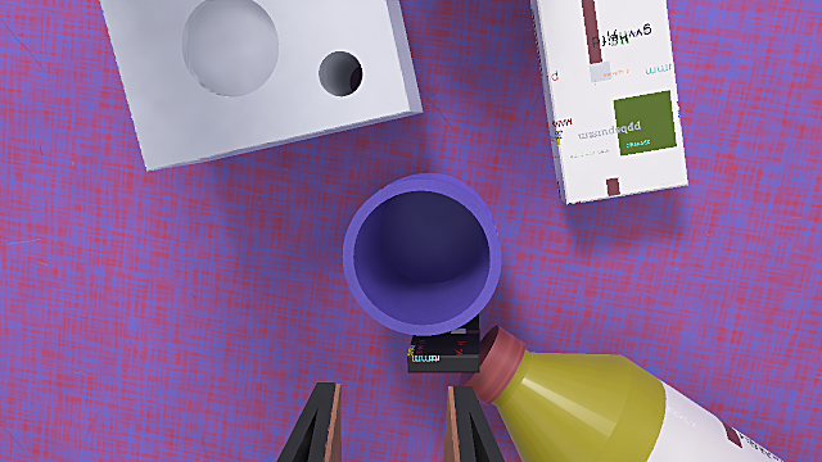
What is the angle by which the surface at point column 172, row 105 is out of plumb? 90°
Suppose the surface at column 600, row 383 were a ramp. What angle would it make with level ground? 61°
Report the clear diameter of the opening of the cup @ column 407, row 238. 2.0 inches
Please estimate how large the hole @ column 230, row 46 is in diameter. 1.4 inches
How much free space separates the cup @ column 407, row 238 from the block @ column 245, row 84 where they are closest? 0.9 inches
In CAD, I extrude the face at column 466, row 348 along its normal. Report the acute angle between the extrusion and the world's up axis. 90°
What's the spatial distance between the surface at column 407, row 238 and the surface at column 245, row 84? 4.0 inches
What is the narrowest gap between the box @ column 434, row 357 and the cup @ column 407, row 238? 0.3 inches
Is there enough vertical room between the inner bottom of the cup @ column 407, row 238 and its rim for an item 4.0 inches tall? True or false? False
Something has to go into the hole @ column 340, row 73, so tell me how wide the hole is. 0.6 inches
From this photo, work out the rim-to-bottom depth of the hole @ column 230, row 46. 0.2 inches
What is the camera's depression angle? 79°
